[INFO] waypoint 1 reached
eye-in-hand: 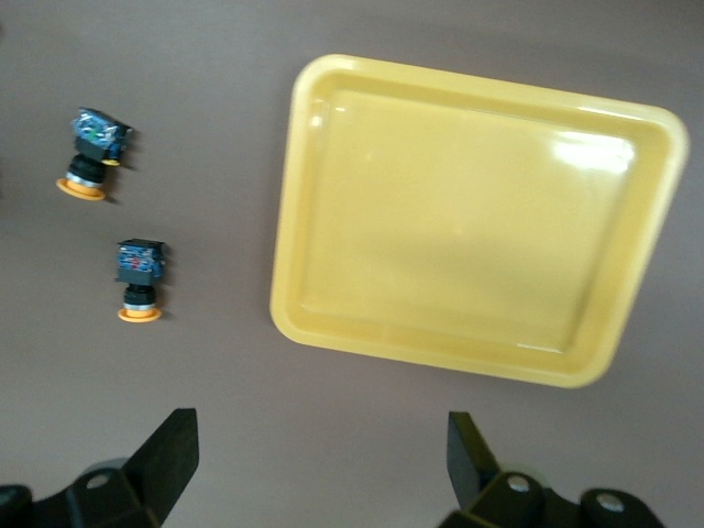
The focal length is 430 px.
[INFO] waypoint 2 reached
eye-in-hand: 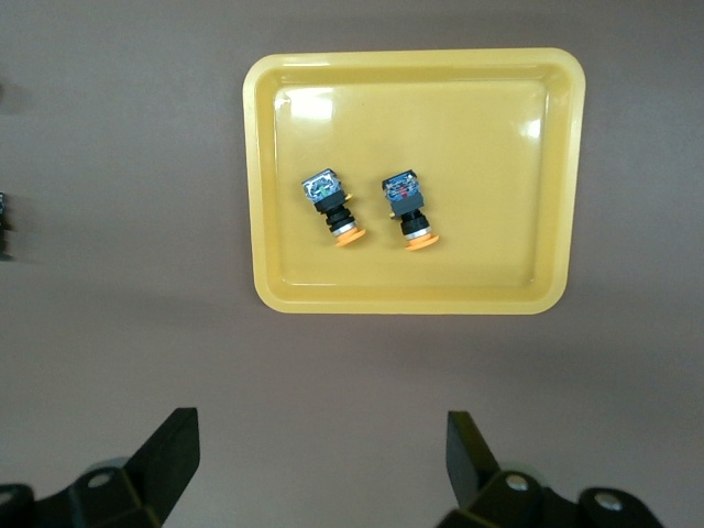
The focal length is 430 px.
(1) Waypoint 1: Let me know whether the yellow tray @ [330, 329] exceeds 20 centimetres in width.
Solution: yes
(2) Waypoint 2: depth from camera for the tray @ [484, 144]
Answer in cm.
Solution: About 44.6 centimetres from the camera.
